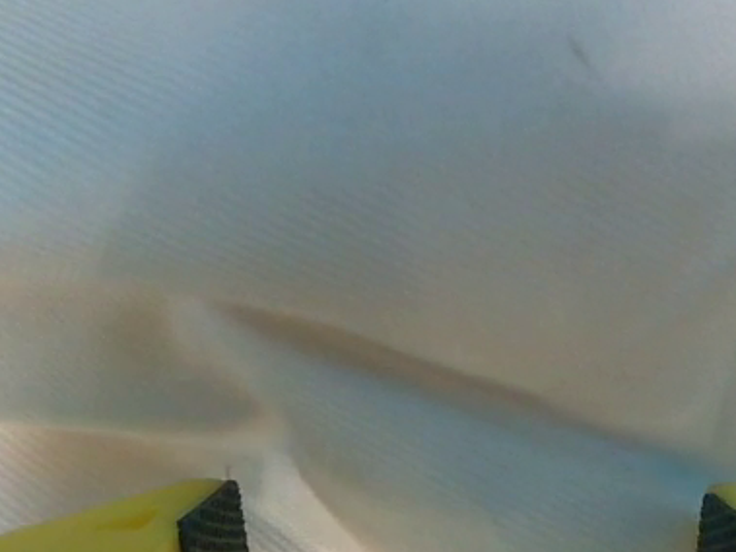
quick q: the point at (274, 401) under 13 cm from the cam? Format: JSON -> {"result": true}
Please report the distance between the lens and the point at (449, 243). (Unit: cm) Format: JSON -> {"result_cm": 9.4}
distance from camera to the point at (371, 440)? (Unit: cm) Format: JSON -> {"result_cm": 9.9}
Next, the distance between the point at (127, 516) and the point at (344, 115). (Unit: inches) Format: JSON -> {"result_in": 2.0}
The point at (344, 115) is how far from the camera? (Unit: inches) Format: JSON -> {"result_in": 3.7}
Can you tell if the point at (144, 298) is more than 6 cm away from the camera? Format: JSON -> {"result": true}
